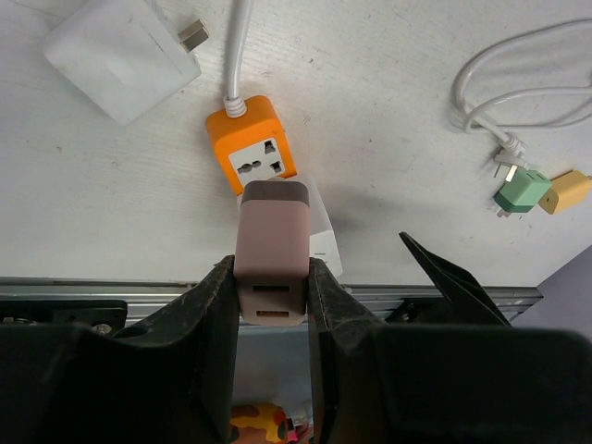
The spot at pixel [219, 201] sits 31.3 cm from the camera.
The spot at pixel [186, 274] has a depth from the camera of 37.1 cm.
The depth of the pink plug @ [271, 242] is 12.9 cm.
The distance from the camera to the white cube @ [319, 231] is 23.1 cm.
The Euclidean distance from the orange socket block @ [252, 153] to the spot at pixel [186, 274] measures 17.6 cm.
Along the optical axis, the spot at pixel [523, 313] is offset behind the orange socket block @ [252, 153] by 54.2 cm.
